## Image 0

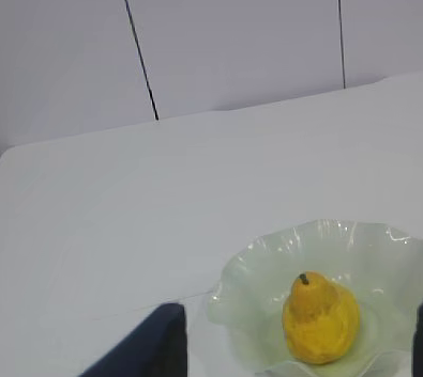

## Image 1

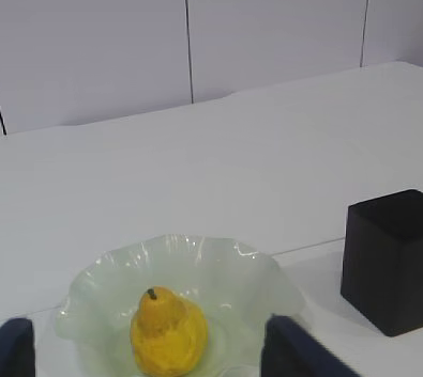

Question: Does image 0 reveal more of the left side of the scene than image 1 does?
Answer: yes

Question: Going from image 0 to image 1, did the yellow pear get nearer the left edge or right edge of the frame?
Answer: left edge

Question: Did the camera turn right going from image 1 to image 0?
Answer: no

